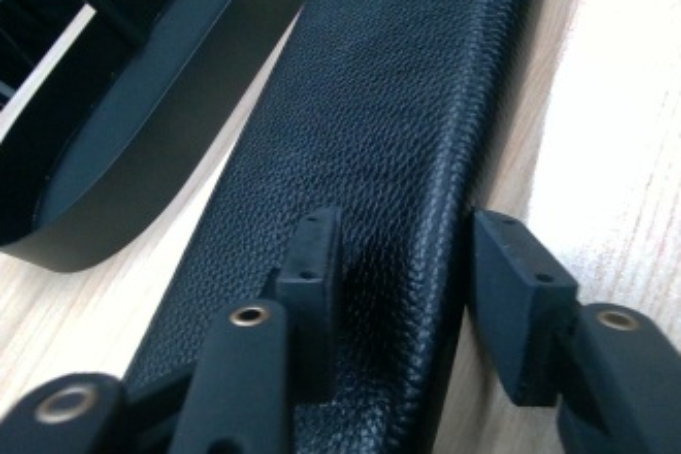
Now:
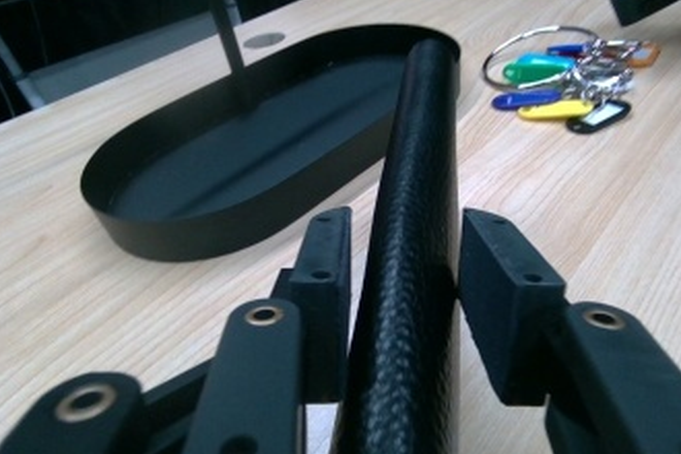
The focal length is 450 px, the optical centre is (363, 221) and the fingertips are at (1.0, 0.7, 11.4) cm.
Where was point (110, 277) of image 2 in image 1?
[41, 306]
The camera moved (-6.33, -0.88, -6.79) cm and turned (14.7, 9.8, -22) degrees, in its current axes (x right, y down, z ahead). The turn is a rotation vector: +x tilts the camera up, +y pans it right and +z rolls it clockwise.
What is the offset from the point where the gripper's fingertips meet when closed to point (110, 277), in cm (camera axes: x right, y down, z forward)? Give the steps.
Match in image 1: (41, 306)
Lens distortion: small
With the camera's turn undone = (41, 306) rotated by (-14.7, -9.8, 22) degrees = (-150, 278)
Disparity in x = -150 - 110 = -260 px
Pixels from centre = -150 - 363 = -513 px
Depth = (focal length · move right - pixels from centre · move ahead) / disparity = (450 · (-6.33) - (-513) · (-6.79)) / (-260) = (-2848.5 - 3483.27) / (-260) = -6331.77 / (-260) = 24.4 cm
Right of the camera ≈ -13.9 cm
Down from the camera ≈ 3.1 cm
Offset = (right, down, depth) - fingertips = (-13.9, 3.1, 24.4) - (1.0, 0.7, 11.4) = (-14.9, 2.4, 13.0) cm
Between the fingers? no
